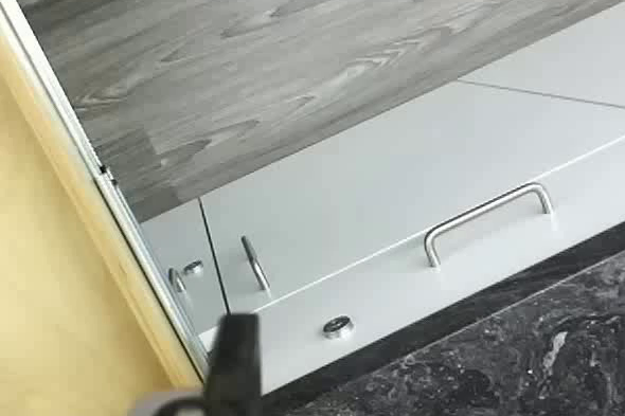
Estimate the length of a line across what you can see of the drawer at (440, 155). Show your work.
Actual span ≈ 44.7 cm
Edge pixels: (218, 258), (564, 99)
Apparent span = √((564 - 218)² + (258 - 99)²) = 381 px
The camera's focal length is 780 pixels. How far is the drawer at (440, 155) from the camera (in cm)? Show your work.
Depth = focal length · actual span / apparent span = 780 · 44.7 / 381 = 91.5 cm
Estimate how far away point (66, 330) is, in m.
0.60
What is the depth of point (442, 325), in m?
0.51
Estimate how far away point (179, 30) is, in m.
1.25
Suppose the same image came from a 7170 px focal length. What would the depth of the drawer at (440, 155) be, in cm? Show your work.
Depth = focal length · actual span / apparent span = 7170 · 44.7 / 381 = 841.2 cm
